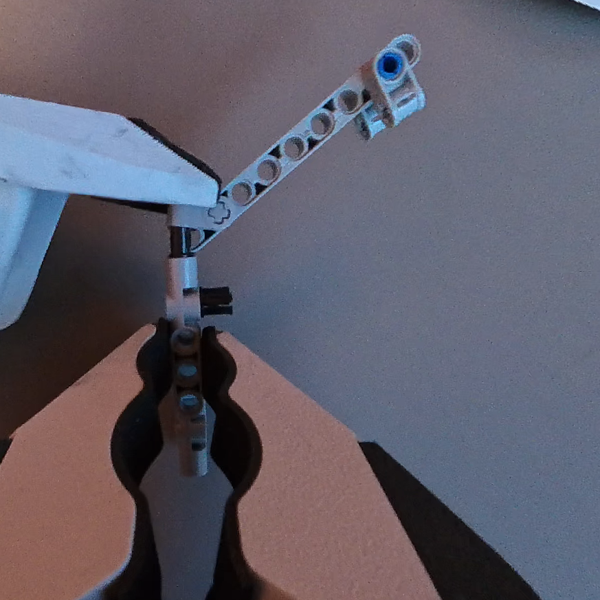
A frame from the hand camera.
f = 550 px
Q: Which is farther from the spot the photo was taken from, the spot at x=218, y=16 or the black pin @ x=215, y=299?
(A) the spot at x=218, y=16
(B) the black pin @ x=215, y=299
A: (A)
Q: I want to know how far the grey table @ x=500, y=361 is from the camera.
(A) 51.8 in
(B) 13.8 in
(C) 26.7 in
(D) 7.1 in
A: (D)
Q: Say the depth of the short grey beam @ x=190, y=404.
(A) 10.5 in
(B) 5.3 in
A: (B)
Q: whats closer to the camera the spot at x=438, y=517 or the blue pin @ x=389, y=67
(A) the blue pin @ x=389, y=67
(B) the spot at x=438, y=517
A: (B)
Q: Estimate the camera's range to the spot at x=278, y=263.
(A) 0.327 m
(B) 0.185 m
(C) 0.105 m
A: (B)
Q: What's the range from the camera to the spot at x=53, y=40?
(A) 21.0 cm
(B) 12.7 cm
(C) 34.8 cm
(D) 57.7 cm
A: (A)
